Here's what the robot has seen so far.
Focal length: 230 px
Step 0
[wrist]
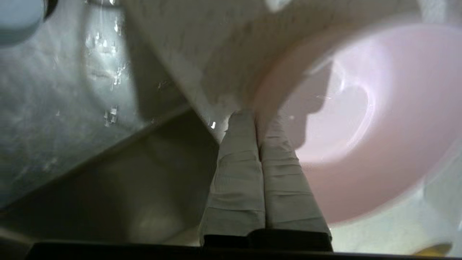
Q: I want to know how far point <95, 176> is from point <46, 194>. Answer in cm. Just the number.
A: 8.8
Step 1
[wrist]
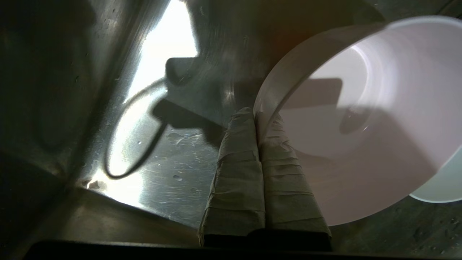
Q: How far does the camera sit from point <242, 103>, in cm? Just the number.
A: 19.6
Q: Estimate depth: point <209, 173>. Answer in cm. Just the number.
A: 22.4
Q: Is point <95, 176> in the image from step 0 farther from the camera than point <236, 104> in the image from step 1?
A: yes
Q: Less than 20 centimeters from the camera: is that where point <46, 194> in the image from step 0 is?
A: no
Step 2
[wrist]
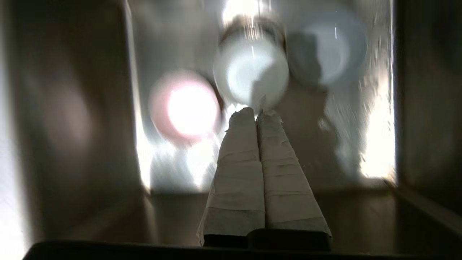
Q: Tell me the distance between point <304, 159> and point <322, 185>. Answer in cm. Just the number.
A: 5.9
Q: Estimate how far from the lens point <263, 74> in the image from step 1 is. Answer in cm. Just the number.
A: 18.7
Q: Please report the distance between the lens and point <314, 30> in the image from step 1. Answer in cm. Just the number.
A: 17.3
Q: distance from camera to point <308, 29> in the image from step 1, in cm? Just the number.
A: 17.2
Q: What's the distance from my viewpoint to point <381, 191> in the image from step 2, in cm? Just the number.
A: 39.5
